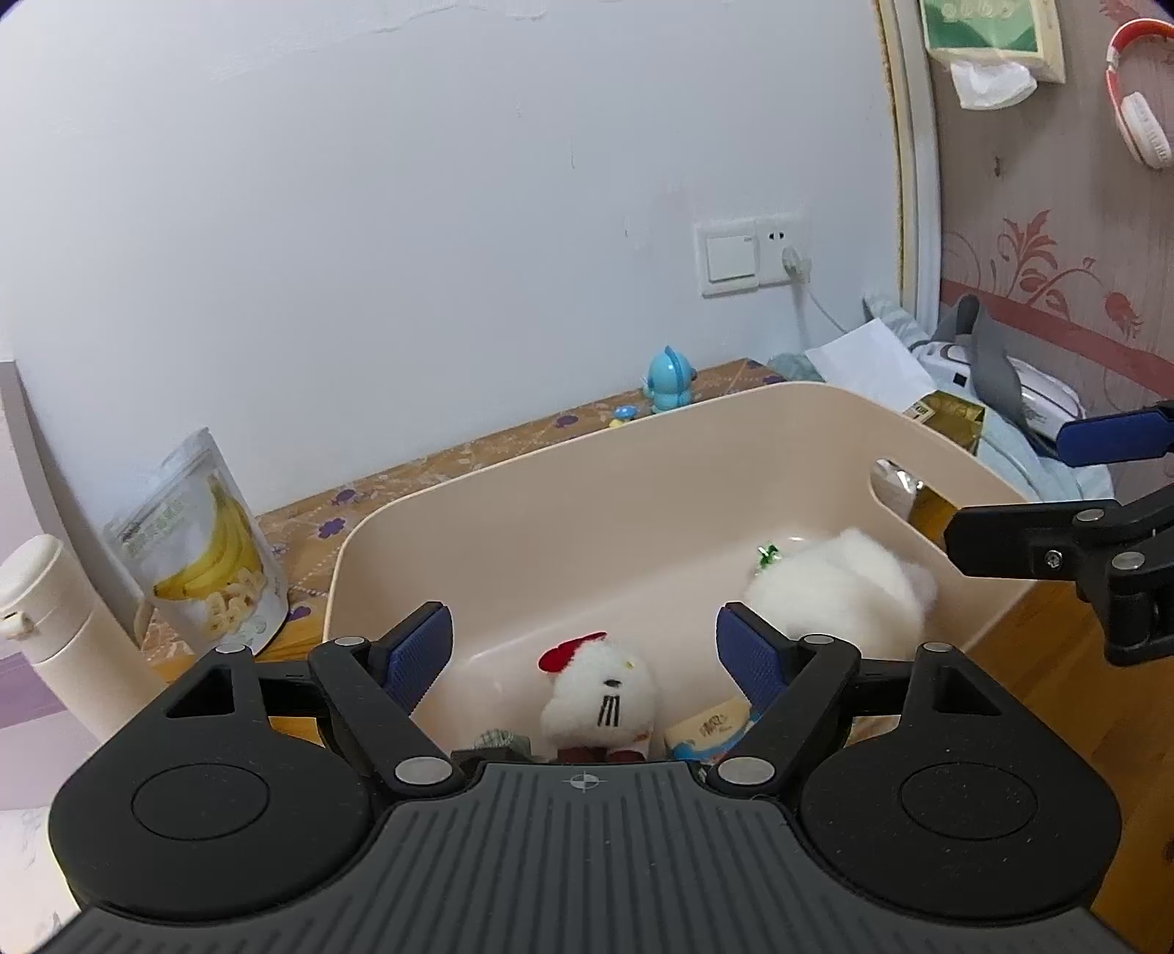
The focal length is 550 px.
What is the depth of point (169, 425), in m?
0.444
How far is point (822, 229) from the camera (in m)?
0.635
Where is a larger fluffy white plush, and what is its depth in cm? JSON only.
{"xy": [844, 588], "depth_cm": 21.8}
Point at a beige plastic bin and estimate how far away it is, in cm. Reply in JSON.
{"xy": [514, 500], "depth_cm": 29.3}
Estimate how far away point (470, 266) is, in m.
0.505
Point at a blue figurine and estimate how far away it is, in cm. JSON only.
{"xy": [670, 379], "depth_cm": 52.7}
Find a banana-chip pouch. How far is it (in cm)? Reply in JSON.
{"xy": [213, 551], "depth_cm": 32.3}
